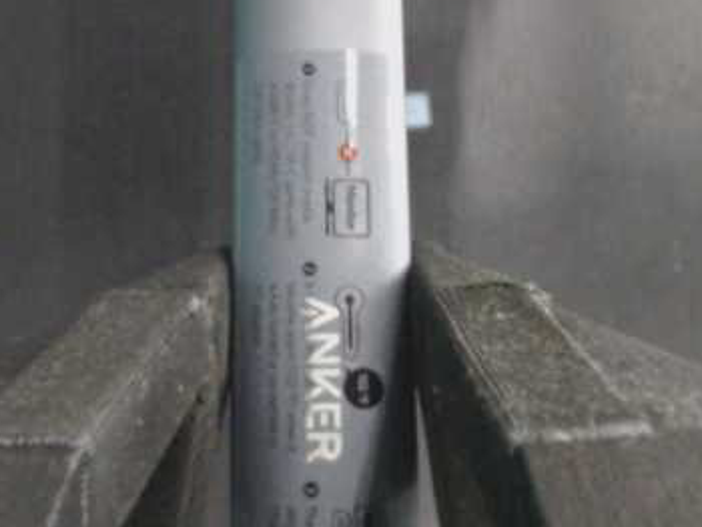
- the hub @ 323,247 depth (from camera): 0.151 m
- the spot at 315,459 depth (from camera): 0.147 m
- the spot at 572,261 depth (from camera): 0.259 m
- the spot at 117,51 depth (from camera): 0.261 m
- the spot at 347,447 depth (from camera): 0.147 m
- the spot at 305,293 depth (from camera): 0.150 m
